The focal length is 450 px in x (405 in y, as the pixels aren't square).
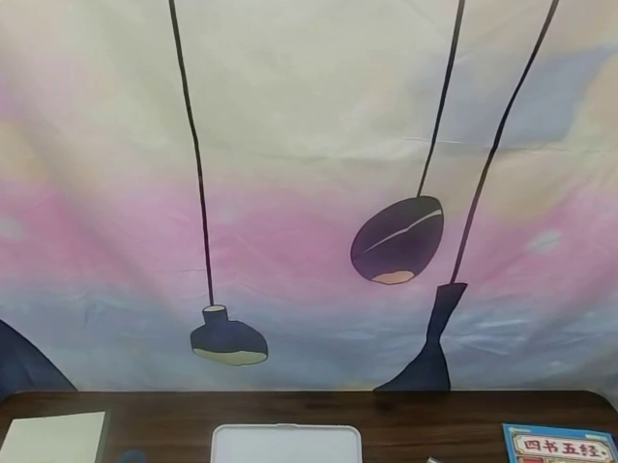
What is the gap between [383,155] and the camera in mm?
439

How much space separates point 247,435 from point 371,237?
340 millimetres

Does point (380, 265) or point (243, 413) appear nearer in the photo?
point (380, 265)

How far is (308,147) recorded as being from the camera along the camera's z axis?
0.433 meters

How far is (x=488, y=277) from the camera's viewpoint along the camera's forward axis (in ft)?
1.860

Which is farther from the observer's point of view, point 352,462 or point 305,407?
point 305,407

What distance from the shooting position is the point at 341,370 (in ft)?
2.170

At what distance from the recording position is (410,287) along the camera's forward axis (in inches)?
21.92

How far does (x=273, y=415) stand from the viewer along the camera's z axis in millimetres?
685

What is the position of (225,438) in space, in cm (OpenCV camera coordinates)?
(-11.2, 30.8, 57.8)

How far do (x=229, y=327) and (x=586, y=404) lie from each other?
58.9cm

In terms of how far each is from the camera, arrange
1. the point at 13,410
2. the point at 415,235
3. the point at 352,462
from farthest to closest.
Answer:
the point at 13,410 > the point at 352,462 > the point at 415,235

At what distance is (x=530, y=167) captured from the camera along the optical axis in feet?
1.603

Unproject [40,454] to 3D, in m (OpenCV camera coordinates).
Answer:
(-0.383, 0.351, 0.596)

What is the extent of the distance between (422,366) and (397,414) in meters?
0.106

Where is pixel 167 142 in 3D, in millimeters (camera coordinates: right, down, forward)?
(-136, -94, 444)

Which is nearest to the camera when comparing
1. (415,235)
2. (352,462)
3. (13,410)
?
(415,235)

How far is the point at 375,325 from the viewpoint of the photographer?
59.0cm

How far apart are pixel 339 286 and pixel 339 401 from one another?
0.299 metres

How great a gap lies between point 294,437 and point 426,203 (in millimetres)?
379

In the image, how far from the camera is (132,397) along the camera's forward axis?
72.0 cm

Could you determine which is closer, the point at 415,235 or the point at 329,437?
the point at 415,235

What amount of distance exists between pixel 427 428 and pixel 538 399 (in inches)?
8.25
